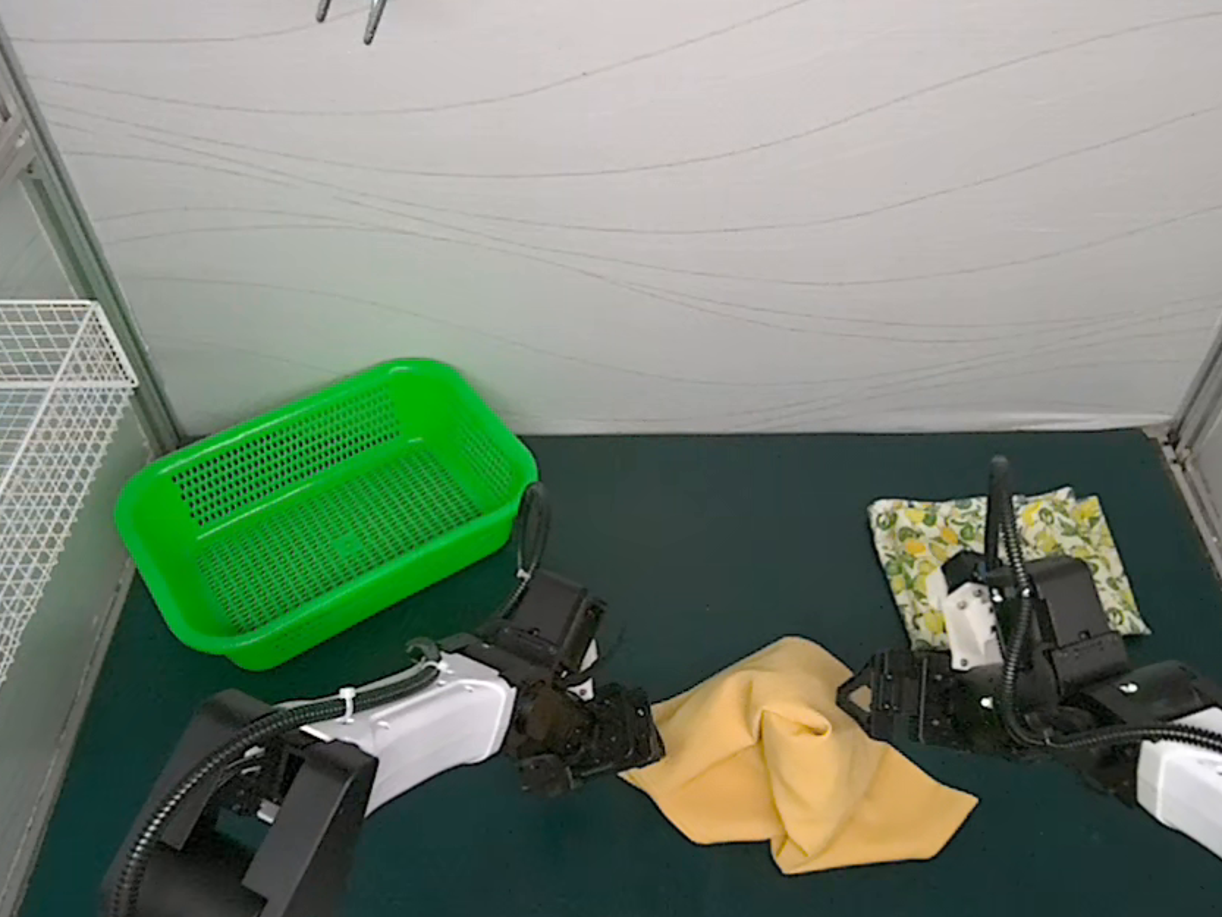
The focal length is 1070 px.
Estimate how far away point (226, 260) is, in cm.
108.2
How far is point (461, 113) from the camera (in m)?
0.965
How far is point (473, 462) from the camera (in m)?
1.167
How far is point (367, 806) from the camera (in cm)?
50.6
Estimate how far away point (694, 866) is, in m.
0.922
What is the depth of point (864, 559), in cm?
113.8
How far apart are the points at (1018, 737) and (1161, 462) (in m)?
0.726
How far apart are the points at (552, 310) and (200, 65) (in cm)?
38.9
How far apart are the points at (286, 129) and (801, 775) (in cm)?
72.6
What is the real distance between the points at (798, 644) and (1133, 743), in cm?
43.1
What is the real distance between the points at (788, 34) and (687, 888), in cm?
72.4
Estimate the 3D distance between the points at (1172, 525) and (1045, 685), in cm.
62.0
